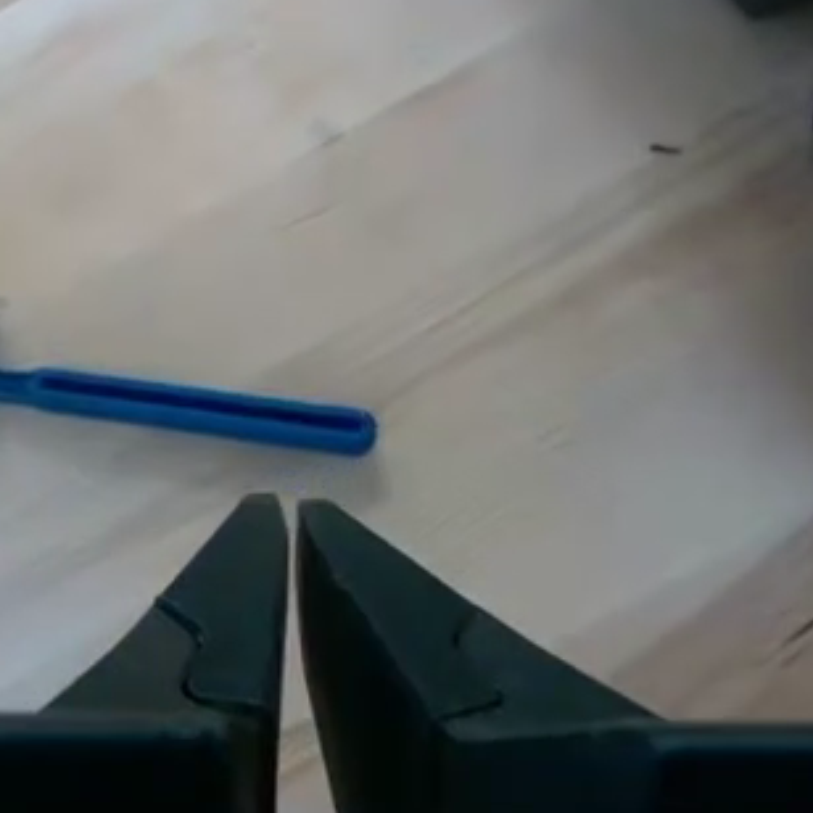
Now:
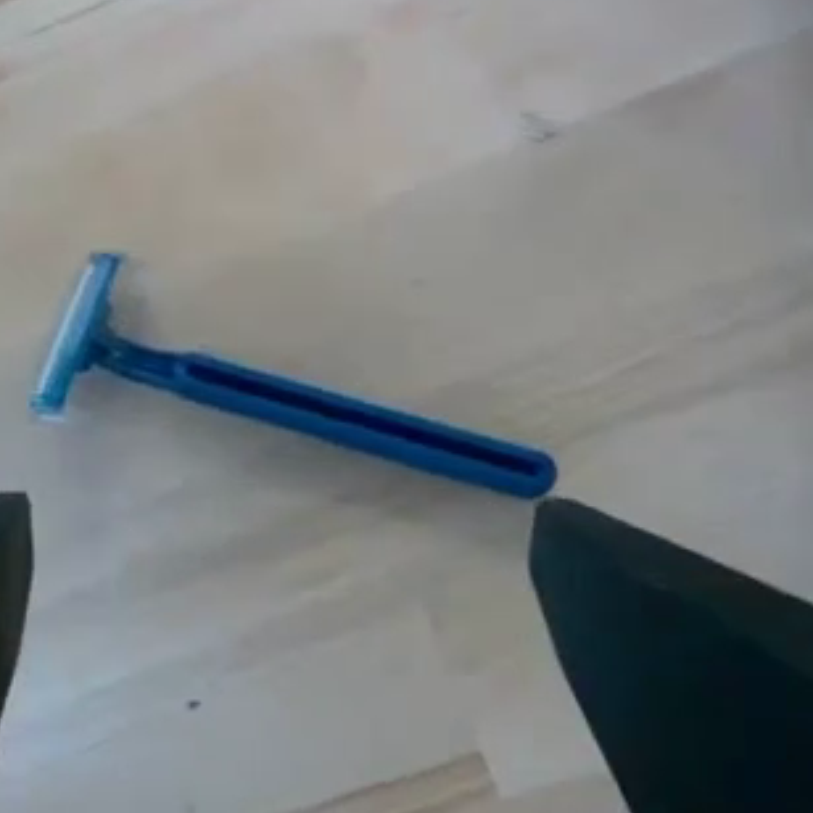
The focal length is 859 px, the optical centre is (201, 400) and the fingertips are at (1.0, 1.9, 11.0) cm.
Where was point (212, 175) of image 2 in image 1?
[48, 211]
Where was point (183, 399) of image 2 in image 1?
[41, 411]
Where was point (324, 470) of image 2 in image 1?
[179, 456]
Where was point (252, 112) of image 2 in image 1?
[79, 153]
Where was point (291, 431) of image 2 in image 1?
[145, 426]
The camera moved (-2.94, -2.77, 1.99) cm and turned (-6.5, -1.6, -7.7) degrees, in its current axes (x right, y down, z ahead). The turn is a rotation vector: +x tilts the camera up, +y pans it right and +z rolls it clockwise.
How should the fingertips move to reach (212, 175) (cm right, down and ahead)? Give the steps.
In image 1: (48, 211)
Lens distortion: small
With the camera's turn undone = (48, 211) rotated by (6.5, 1.6, 7.7) degrees = (102, 89)
Disparity in x = 102 - 212 = -110 px
Pixels from centre = 102 - 201 = -99 px
Depth = (focal length × move right - pixels from centre × move ahead) / disparity = (859 × (-2.94) - (-99) × 1.99) / (-110) = (-2525.46 - (-197.01)) / (-110) = -2328.45 / (-110) = 21.2 cm
Right of the camera = (x - centre x) × depth / focal length = (212 - 201) × 21.2 / 859 = 0.3 cm
Down from the camera = (y - centre y) × depth / focal length = (175 - 400) × 21.2 / 859 = -5.6 cm
From the fingertips = (right, down, depth) - fingertips = (0.3, -5.6, 21.2) - (1.0, 1.9, 11.0) = (-0.7, -7.5, 10.2) cm
Would closing now pinch that exact spot? no
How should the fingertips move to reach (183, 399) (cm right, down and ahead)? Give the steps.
In image 1: (41, 411)
Lens distortion: small
With the camera's turn undone = (41, 411) rotated by (6.5, 1.6, 7.7) degrees = (71, 294)
Disparity in x = 71 - 183 = -112 px
Pixels from centre = 71 - 201 = -130 px
Depth = (focal length × move right - pixels from centre × move ahead) / disparity = (859 × (-2.94) - (-130) × 1.99) / (-112) = (-2525.46 - (-258.7)) / (-112) = -2266.76 / (-112) = 20.2 cm
Right of the camera = (x - centre x) × depth / focal length = (183 - 201) × 20.2 / 859 = -0.4 cm
Down from the camera = (y - centre y) × depth / focal length = (399 - 400) × 20.2 / 859 = 0.0 cm
From the fingertips = (right, down, depth) - fingertips = (-0.4, 0.0, 20.2) - (1.0, 1.9, 11.0) = (-1.4, -1.9, 9.2) cm
Would closing now pinch that exact spot? no
